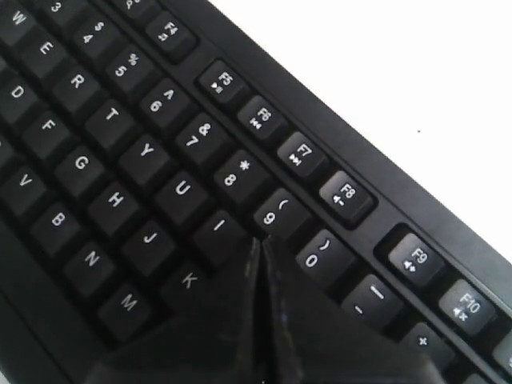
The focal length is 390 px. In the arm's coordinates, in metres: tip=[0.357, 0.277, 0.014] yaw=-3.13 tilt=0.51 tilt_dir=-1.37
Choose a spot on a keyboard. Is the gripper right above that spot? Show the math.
Keyboard: pixel (161, 144)
Where the gripper would land: (262, 283)
Offset right in the image ≈ -0.037 m
Offset up in the image ≈ 0.046 m
Image right, in the arm's axes = (cos(yaw), sin(yaw)) = (cos(-3.13), sin(-3.13)) = (-1.000, -0.012)
Image up, in the arm's axes = (-sin(yaw), cos(yaw)) = (0.012, -1.000)
Move = offset right * image right + offset up * image up = -0.037 * (-1.000, -0.012) + 0.046 * (0.012, -1.000) = (0.038, -0.046) m
Goal = tip + move = (0.357, 0.277) + (0.038, -0.046) = (0.395, 0.231) m
Length of the move = sqrt(0.038^2 + (-0.046)^2) = 0.060 m
Lined up (within 0.02 m)? 0.060 >= 0.02, so no
